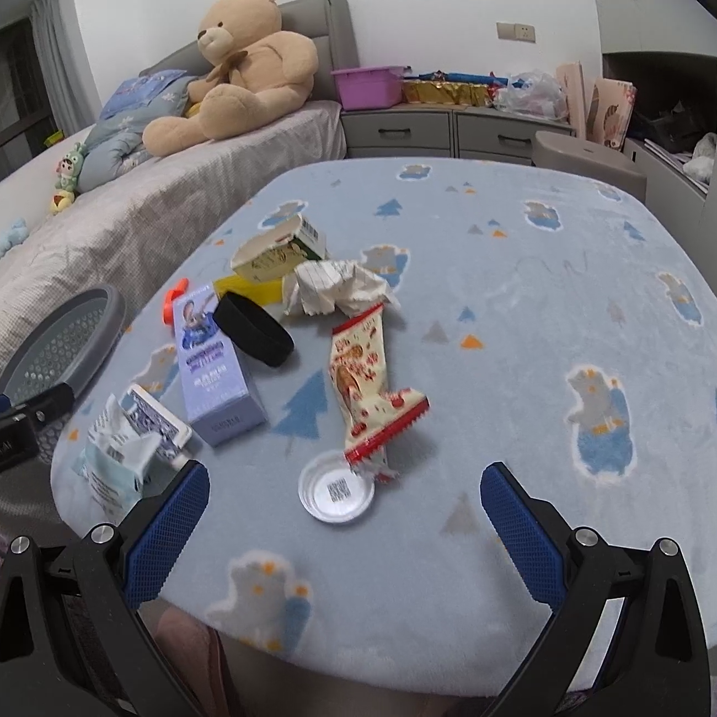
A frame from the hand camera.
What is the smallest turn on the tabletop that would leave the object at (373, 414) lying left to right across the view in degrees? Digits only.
78

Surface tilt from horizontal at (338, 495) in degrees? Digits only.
3

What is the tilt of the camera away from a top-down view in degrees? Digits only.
42

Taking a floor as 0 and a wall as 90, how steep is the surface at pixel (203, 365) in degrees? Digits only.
2

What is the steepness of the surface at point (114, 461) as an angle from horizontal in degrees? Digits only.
17

